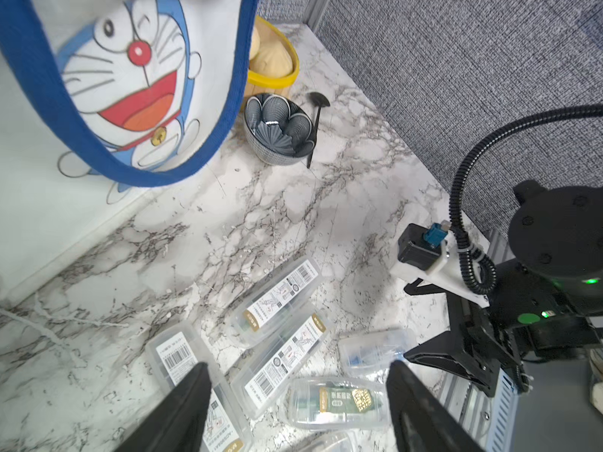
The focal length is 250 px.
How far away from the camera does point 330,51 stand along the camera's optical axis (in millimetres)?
734

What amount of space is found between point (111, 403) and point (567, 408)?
2.433ft

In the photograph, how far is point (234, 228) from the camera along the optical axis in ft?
1.055

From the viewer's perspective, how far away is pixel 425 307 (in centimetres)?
42.8

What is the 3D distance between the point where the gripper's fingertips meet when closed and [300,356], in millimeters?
216

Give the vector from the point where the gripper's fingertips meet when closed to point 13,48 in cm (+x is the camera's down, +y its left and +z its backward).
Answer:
(-11.8, 11.2, -0.5)

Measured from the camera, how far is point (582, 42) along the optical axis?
0.457 metres

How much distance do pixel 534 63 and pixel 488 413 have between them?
0.594m

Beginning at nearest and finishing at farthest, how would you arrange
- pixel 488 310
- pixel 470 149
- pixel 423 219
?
pixel 488 310, pixel 423 219, pixel 470 149

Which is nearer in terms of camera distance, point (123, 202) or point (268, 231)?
point (123, 202)

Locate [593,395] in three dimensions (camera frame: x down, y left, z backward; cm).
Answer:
(31.9, -58.3, -51.5)

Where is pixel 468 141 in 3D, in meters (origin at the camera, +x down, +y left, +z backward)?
(-0.191, -0.400, -0.624)

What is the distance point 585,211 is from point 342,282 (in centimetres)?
25.6

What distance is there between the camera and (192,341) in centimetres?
24.1

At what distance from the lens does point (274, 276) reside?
31.9cm

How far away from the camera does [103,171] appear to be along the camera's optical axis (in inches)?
6.11

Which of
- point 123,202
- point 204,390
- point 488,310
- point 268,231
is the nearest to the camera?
point 204,390

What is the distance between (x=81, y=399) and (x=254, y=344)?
0.148 meters

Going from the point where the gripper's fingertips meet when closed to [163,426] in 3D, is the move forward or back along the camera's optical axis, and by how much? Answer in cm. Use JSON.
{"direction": "back", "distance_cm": 3.3}

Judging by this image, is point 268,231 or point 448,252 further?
point 268,231

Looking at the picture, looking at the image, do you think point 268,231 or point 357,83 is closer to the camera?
point 268,231

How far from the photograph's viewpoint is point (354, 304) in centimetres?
36.3

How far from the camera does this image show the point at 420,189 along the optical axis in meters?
0.585

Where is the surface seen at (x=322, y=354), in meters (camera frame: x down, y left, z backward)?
(0.148, -0.025, -0.309)

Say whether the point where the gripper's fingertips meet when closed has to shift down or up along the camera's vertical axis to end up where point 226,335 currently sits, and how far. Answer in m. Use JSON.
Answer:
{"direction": "down", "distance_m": 0.057}

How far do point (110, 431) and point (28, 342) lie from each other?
93 mm

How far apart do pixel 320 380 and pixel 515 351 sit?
0.194m
